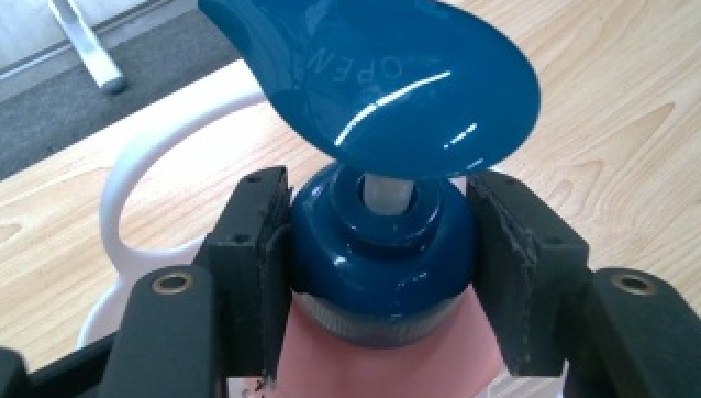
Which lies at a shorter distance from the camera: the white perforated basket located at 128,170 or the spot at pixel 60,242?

white perforated basket located at 128,170

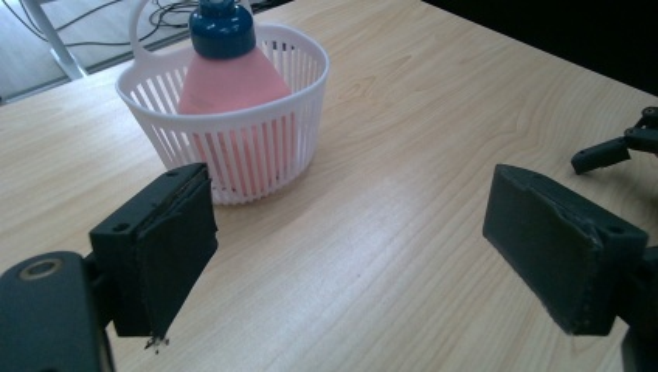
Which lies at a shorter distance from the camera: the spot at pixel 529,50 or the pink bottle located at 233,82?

pink bottle located at 233,82

